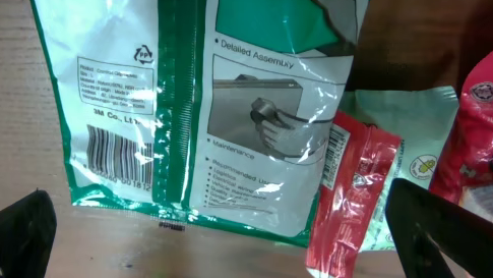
Looking at this shot, are the fingertips on the left side of the packet near (413,114)? Yes or no?
Answer:
Yes
If the fingertips moved straight toward the barcode near (341,135) and could travel 0.1 metres, would they reach it? Yes or no?
Answer:
Yes
